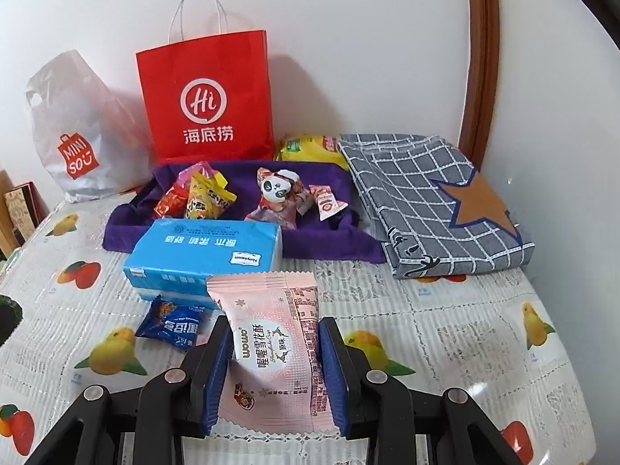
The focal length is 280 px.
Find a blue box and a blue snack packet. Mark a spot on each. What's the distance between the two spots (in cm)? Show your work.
Blue box: pixel (171, 262), depth ≈ 25.3 cm
Blue snack packet: pixel (171, 323), depth ≈ 24.7 cm
Offset in the image plane ≈ 5.9 cm
Depth offset = 25.3 − 24.7 = 0.6 cm
Total distance = √(offset in the image plane² + depth offset²) = √(5.9² + 0.6²) = 5.9 cm
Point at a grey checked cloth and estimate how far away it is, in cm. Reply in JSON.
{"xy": [398, 174], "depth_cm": 43.8}
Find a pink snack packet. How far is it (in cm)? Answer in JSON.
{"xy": [274, 390], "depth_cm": 10.0}
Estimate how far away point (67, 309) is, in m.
0.277
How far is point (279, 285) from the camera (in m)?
0.127
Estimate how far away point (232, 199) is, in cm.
38.9
